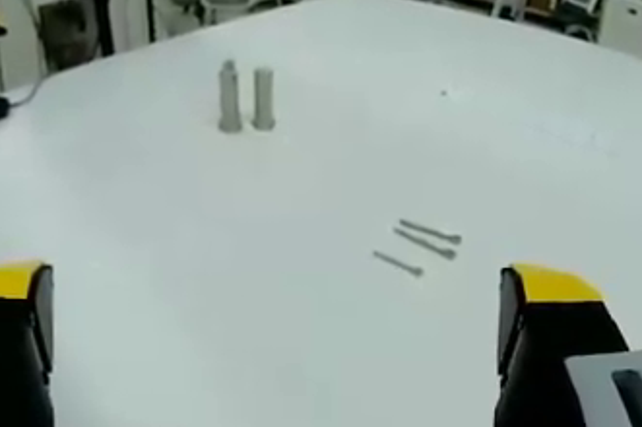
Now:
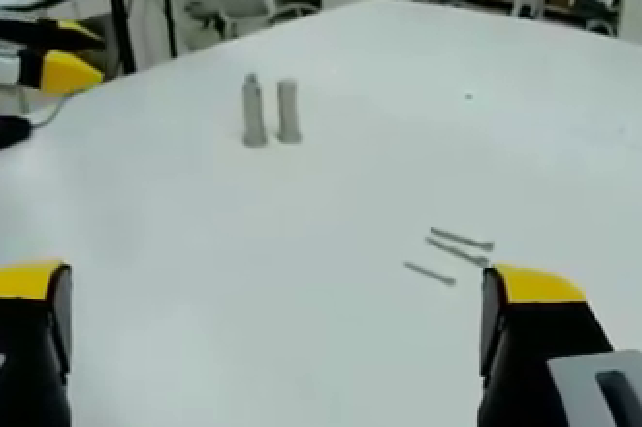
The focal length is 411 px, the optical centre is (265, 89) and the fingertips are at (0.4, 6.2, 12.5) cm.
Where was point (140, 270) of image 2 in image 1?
[115, 254]
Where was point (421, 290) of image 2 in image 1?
[390, 280]
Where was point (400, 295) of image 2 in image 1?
[373, 288]
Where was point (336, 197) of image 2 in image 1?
[309, 185]
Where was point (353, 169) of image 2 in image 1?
[327, 159]
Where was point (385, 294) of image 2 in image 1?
[358, 286]
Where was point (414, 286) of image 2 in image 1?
[383, 276]
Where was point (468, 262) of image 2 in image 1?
[436, 254]
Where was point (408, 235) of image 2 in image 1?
[378, 226]
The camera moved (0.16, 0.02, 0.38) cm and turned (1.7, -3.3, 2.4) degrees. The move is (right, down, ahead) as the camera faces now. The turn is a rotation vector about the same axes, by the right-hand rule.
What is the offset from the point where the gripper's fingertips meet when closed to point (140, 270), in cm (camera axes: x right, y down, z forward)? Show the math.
Match in image 1: (115, 254)
Lens distortion: too large to triangulate
Estimated depth ≈ 26.6 cm
Right of the camera ≈ -9.0 cm
Down from the camera ≈ 13.0 cm
From the fingertips = (right, down, depth) - fingertips = (-9.0, 13.0, 26.6) - (0.4, 6.2, 12.5) = (-9.4, 6.8, 14.1) cm
Between the fingers? no
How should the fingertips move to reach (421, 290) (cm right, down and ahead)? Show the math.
Match in image 1: (390, 280)
Lens distortion: too large to triangulate
Estimated depth ≈ 23.2 cm
Right of the camera ≈ 10.3 cm
Down from the camera ≈ 13.1 cm
From the fingertips = (right, down, depth) - fingertips = (10.3, 13.1, 23.2) - (0.4, 6.2, 12.5) = (9.9, 6.9, 10.7) cm
Between the fingers? no
